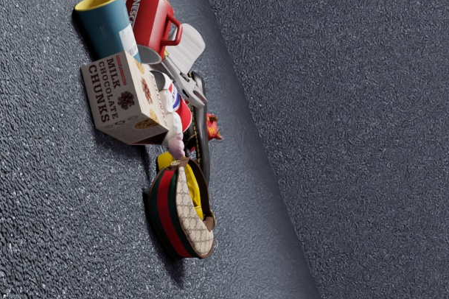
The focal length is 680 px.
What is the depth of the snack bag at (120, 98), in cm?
103.3
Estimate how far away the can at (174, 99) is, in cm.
123.0
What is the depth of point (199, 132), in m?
1.294
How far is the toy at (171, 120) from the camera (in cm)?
112.6
